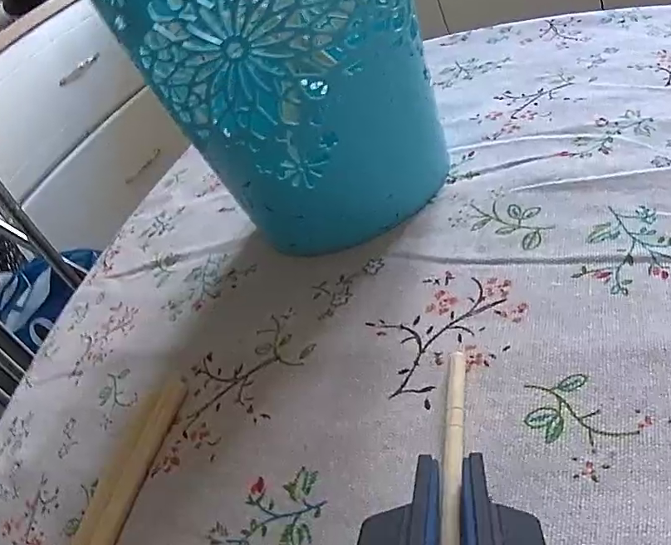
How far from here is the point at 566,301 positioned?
0.487 ft

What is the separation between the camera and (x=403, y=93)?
0.195 meters

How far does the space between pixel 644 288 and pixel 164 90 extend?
18.8 centimetres

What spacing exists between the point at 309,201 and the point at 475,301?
0.081 metres

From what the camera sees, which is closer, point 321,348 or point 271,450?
point 271,450

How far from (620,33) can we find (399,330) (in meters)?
0.272

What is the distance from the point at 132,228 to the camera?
369mm

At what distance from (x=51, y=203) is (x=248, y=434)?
1.168 m

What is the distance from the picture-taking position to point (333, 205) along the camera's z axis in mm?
210

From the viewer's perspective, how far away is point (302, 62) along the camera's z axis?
6.65 inches

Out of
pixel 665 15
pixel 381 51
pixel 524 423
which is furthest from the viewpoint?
pixel 665 15

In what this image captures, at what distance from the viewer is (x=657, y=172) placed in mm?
173

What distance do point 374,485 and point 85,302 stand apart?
263mm

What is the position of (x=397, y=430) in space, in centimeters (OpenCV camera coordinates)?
(1.7, 4.6, 14.3)

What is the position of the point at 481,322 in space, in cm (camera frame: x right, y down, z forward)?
(4.7, 1.6, 15.9)

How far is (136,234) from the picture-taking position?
1.164 ft

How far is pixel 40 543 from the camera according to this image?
0.176 m

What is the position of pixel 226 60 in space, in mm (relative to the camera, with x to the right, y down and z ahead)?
(-41, -74, 166)

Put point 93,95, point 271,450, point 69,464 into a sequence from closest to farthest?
point 271,450 → point 69,464 → point 93,95

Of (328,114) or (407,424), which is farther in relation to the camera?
(328,114)

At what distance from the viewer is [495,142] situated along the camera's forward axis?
0.783 feet

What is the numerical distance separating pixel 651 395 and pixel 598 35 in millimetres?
286

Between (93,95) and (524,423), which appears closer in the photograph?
(524,423)
